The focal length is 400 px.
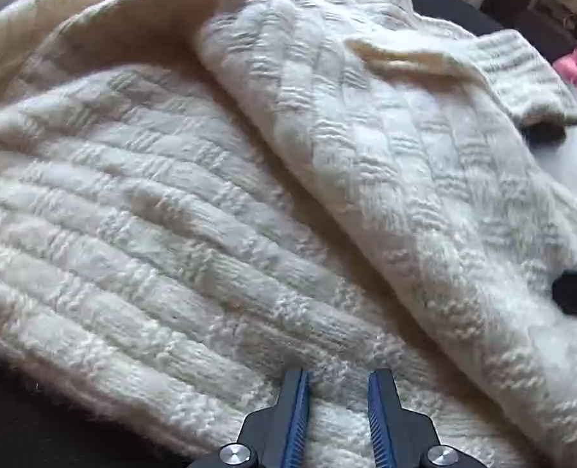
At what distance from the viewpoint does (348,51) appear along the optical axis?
203mm

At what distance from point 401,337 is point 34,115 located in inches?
7.62

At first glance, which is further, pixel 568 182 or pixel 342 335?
pixel 568 182

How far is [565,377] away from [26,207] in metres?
0.220

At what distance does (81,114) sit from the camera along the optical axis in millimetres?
167

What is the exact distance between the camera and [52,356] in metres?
0.107

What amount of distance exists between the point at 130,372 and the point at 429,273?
105 mm

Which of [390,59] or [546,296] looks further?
[390,59]

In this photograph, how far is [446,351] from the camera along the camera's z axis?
126 millimetres

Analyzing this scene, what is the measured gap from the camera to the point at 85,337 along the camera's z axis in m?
0.114

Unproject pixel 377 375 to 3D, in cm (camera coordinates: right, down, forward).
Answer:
(2.7, 4.3, 11.2)

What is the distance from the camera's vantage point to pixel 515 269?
0.145m

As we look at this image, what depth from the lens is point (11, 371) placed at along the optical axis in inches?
4.53

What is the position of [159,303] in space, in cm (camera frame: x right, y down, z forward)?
(-4.4, 2.3, 12.7)

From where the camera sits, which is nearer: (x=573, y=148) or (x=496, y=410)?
(x=496, y=410)

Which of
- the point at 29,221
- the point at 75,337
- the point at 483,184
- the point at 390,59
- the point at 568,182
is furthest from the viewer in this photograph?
the point at 568,182

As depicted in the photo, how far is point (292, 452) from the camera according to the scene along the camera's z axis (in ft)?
0.256

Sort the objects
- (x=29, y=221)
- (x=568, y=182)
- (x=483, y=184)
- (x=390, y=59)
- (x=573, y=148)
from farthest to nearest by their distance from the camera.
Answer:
1. (x=573, y=148)
2. (x=568, y=182)
3. (x=390, y=59)
4. (x=483, y=184)
5. (x=29, y=221)

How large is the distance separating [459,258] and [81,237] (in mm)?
141

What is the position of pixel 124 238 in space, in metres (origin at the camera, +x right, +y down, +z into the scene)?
(-0.061, 0.001, 0.137)

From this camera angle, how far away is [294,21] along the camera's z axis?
0.639 ft

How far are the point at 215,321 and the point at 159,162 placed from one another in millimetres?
72

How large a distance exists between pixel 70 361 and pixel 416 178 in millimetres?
146
